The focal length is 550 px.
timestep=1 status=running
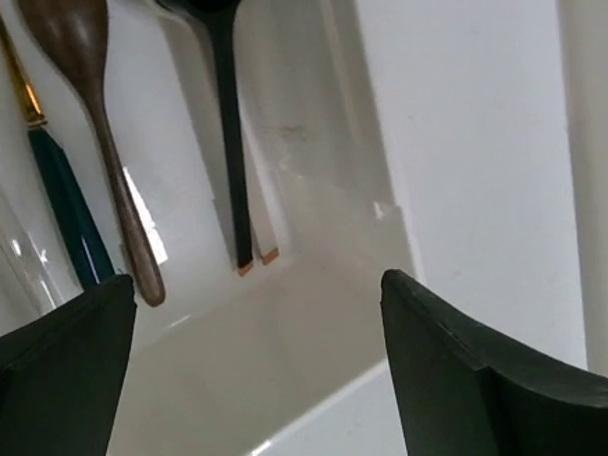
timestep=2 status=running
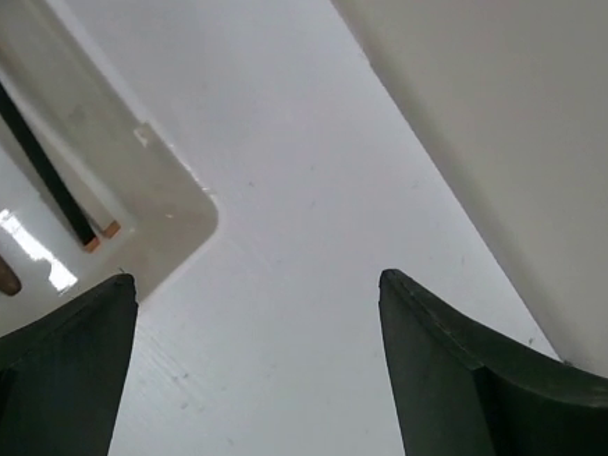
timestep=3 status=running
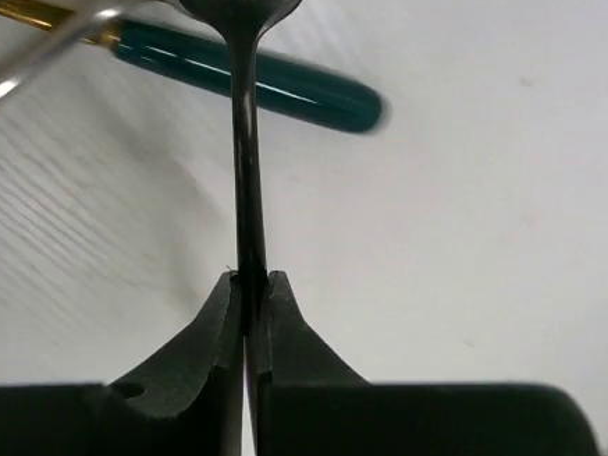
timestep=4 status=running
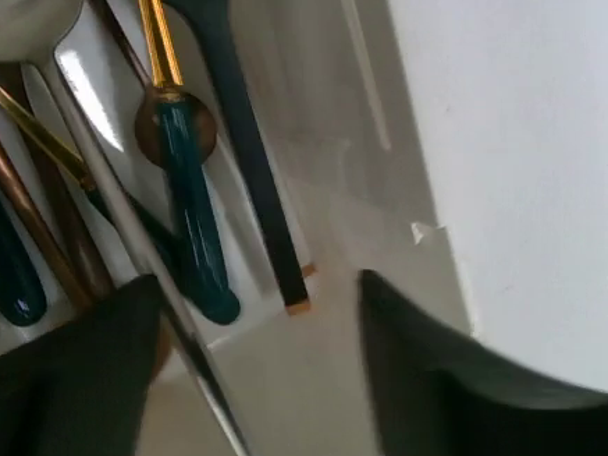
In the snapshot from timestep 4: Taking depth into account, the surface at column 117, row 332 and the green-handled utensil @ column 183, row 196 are 9.8cm apart.
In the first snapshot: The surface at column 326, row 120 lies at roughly 22.4cm from the camera.
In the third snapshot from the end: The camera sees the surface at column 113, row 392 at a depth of 12.6cm.
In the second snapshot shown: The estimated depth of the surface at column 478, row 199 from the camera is 52.2cm.
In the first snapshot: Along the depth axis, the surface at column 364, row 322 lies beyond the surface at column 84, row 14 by 5.4cm.
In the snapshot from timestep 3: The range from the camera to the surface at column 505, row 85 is 19.0cm.
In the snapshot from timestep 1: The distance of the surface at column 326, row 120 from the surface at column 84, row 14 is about 10.2cm.
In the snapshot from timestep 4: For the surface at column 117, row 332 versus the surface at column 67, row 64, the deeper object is the surface at column 67, row 64.
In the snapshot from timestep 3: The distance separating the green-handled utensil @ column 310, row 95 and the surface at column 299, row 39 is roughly 1.6cm.
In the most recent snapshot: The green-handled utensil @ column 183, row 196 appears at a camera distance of 19.9cm.
